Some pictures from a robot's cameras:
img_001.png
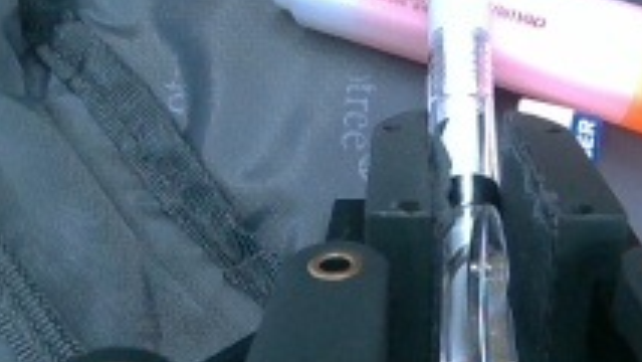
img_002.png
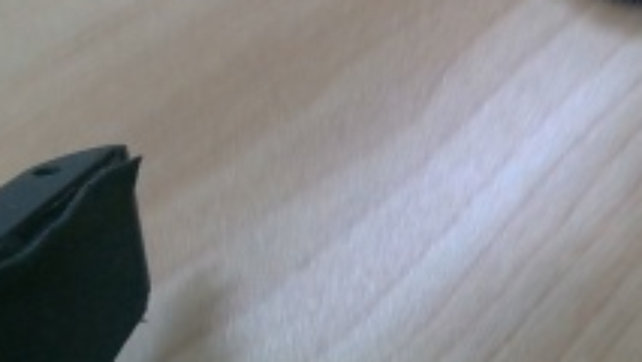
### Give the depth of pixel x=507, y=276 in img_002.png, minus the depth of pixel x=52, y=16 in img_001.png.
-45 mm

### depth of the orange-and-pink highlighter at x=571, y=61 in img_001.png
124 mm

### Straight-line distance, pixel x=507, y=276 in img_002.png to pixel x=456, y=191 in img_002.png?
18 mm

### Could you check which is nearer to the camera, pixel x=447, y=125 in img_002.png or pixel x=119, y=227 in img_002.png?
pixel x=119, y=227 in img_002.png

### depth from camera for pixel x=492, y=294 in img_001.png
90 mm

